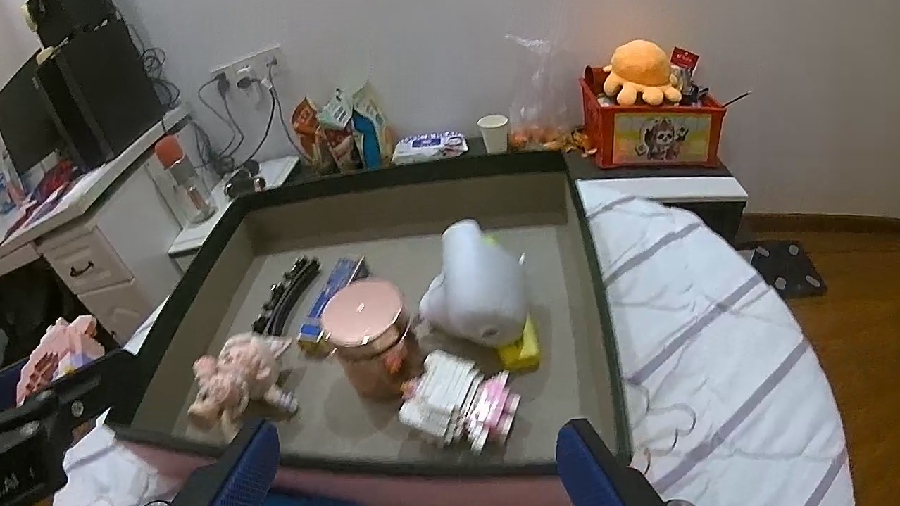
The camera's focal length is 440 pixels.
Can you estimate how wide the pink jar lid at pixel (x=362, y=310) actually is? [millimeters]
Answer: 44
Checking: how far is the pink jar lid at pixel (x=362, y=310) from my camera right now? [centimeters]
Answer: 22.3
